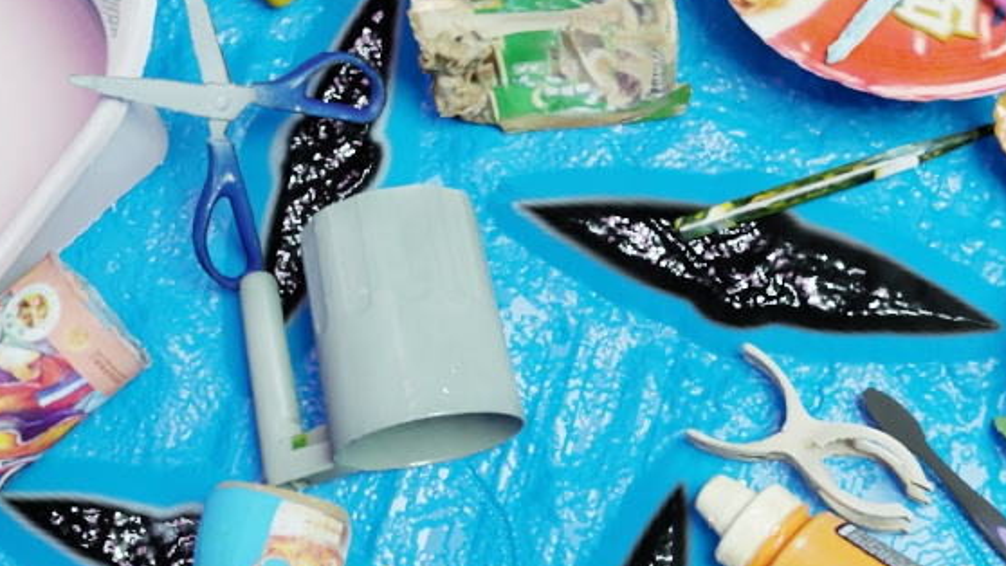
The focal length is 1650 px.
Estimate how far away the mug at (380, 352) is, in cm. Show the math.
Edge pixels: (353, 196), (401, 468)
True size ≈ 12.0 cm
Apparent size = √((401 - 353)² + (468 - 196)²) = 276 px
Depth = focal length × true size / apparent size = 1650 × 12.0 / 276 = 71.7 cm
